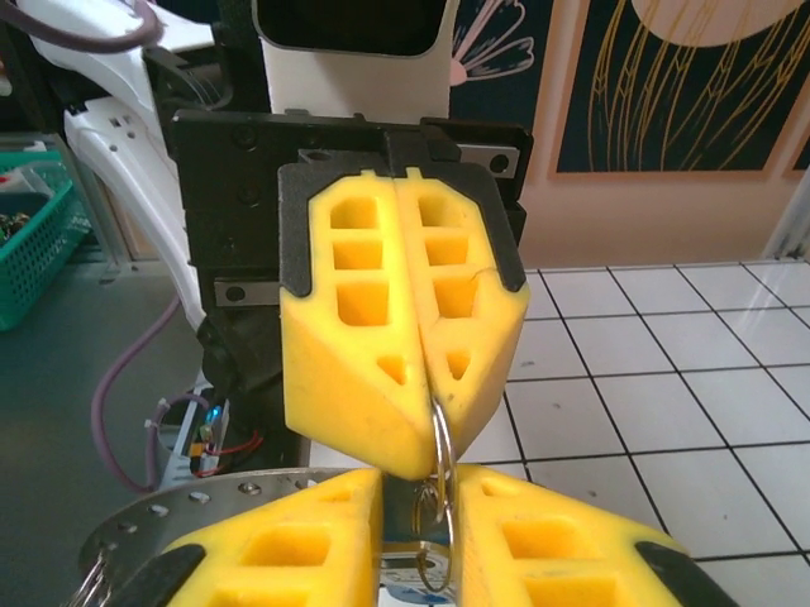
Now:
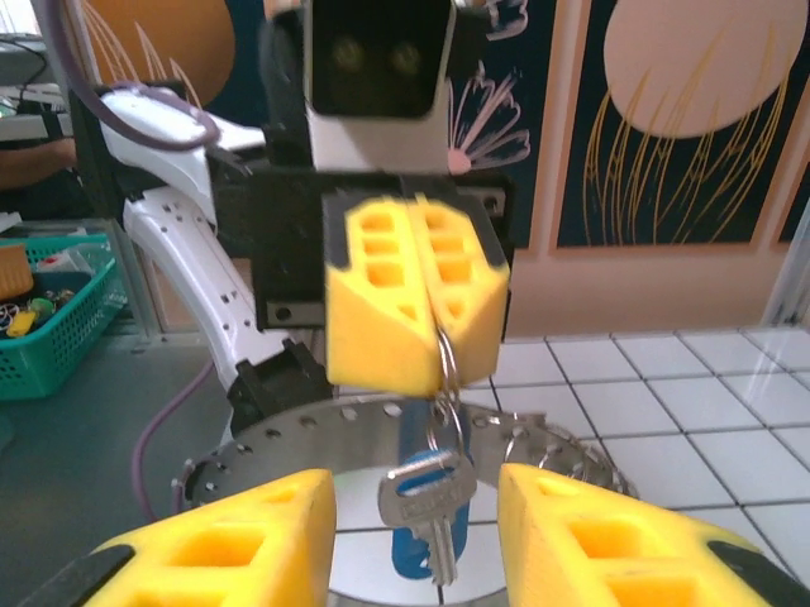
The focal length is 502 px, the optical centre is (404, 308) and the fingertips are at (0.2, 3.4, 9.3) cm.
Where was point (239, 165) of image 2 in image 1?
[184, 72]
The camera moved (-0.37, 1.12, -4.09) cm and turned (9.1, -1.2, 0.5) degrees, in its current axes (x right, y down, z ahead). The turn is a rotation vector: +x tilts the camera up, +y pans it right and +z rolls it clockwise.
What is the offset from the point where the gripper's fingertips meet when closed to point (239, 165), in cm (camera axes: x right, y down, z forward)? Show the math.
Match in image 1: (184, 72)
Lens distortion: small
Without the rotation = (184, 72) rotated by (-9.1, 1.2, -0.5) degrees = (207, 167)
Shift in x = 207 − 239 = -32 px
Pixels from centre = 207 − 404 = -197 px
Depth = (focal length × move right − pixels from centre × move ahead) ÷ shift = (502 × (-0.37) − (-197) × (-4.09)) ÷ (-32) = (-185.74 − 805.73) ÷ (-32) = -991.47 ÷ (-32) = 31.0 cm
Right of the camera ≈ -10.3 cm
Down from the camera ≈ -9.0 cm
Offset = (right, down, depth) − fingertips = (-10.3, -9.0, 31.0) − (0.2, 3.4, 9.3) = (-10.5, -12.4, 21.7) cm
If I closed now, would that point be between the fingertips? no
